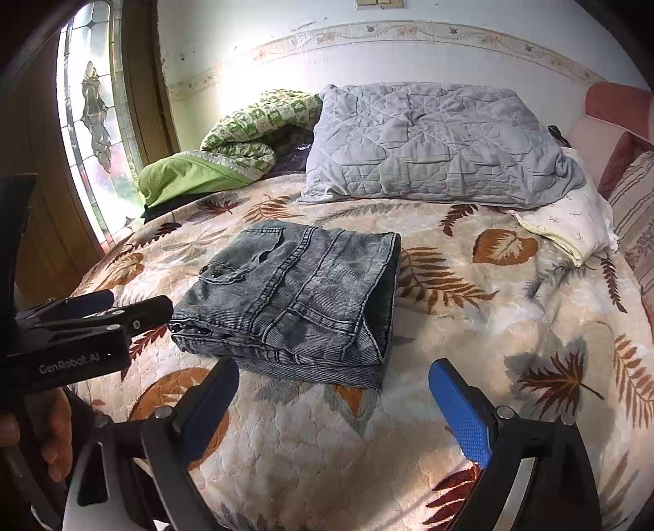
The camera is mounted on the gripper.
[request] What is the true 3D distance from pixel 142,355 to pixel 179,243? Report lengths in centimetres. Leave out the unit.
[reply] 30.8
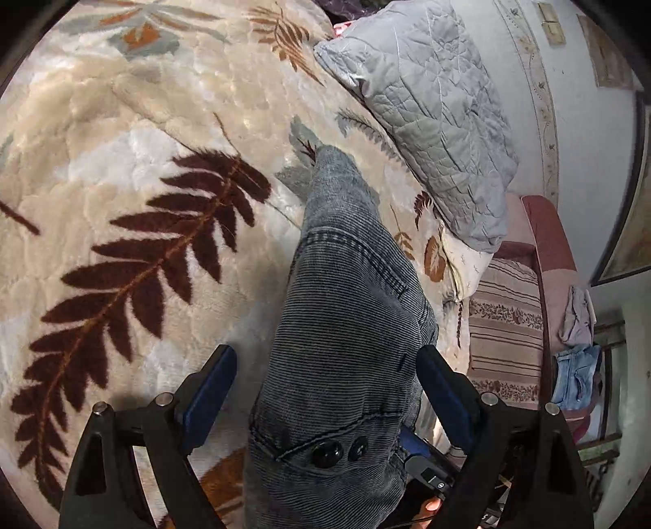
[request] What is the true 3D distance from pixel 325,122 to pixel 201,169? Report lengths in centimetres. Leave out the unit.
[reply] 17.0
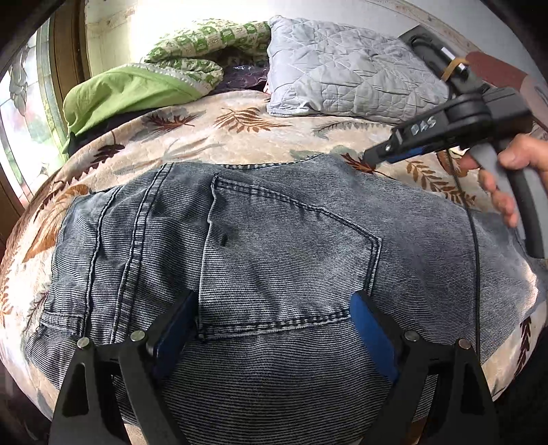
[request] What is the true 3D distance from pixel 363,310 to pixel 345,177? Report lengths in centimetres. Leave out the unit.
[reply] 13.9
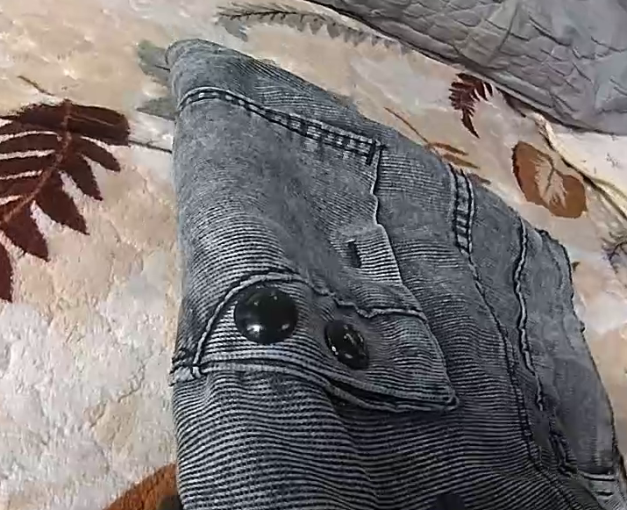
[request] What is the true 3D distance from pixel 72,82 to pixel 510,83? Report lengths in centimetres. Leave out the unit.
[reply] 47.9
